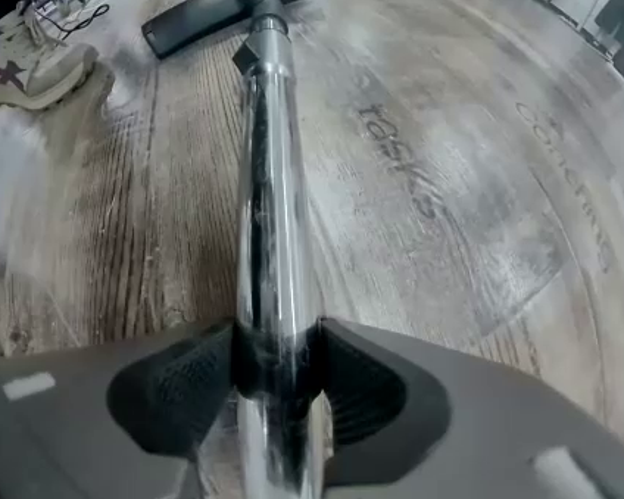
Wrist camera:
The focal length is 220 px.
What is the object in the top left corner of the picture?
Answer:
A shoe with a star on it
What distance separates point (377, 197) from the camera?
Answer:
5.1 inches from the camera.
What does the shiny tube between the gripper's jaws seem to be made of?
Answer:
Shiny metal
How far does point (142, 312) lie from the point of view of this shot?
Answer:
Maybe 4.1 inches.
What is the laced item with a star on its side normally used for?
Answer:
It is worn on the foot to protect it when walking.
Please report the distance between the lens and the metal wand at pixel (268, 199).
Answer:
Approximately 3.9 inches.
